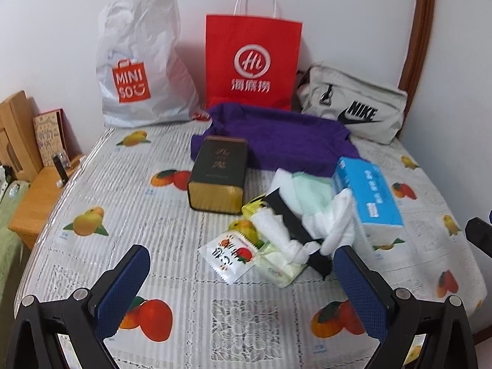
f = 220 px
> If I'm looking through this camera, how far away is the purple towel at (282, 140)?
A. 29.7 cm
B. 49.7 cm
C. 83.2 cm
B
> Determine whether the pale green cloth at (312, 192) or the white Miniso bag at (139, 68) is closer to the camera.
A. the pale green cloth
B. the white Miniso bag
A
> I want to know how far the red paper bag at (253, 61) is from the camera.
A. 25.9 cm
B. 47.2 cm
B
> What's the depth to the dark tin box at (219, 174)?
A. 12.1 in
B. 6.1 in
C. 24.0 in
A
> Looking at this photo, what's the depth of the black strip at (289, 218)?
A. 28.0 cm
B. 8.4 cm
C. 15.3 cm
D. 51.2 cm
A
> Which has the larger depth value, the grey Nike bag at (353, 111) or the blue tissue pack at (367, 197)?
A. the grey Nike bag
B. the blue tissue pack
A
